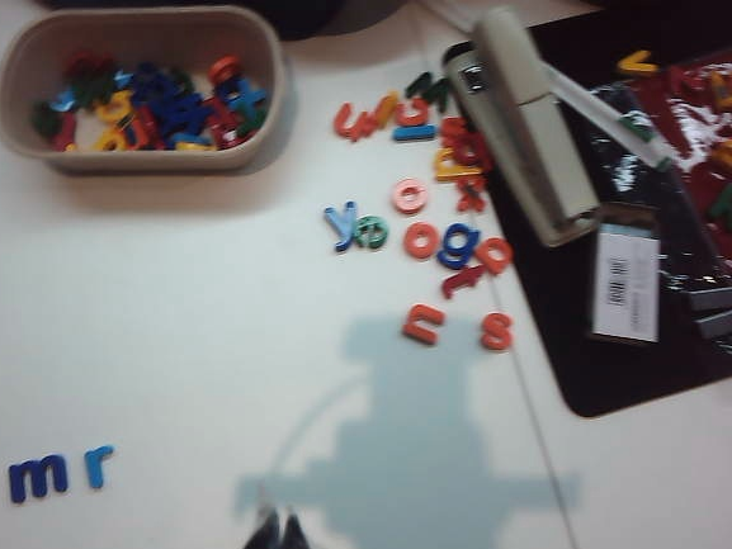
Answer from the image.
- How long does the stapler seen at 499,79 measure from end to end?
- 0.15 m.
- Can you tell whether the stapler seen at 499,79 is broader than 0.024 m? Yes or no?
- Yes.
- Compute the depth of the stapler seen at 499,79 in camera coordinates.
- 0.37 m.
